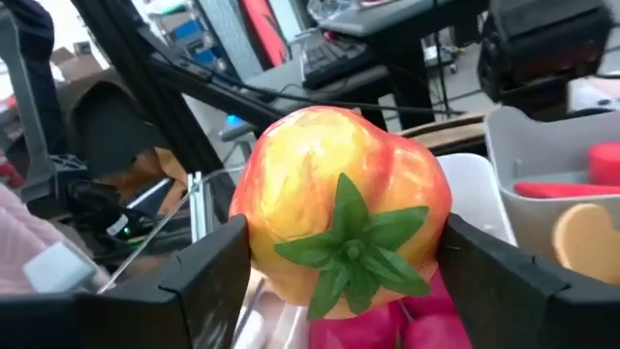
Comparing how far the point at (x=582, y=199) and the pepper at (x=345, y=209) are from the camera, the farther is the point at (x=582, y=199).
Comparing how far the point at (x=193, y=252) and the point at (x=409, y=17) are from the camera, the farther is the point at (x=409, y=17).
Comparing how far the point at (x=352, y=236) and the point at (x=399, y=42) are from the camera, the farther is the point at (x=399, y=42).
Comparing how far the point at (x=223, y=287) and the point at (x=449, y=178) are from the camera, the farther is the point at (x=449, y=178).
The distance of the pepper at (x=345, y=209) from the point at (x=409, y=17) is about 562 millimetres.
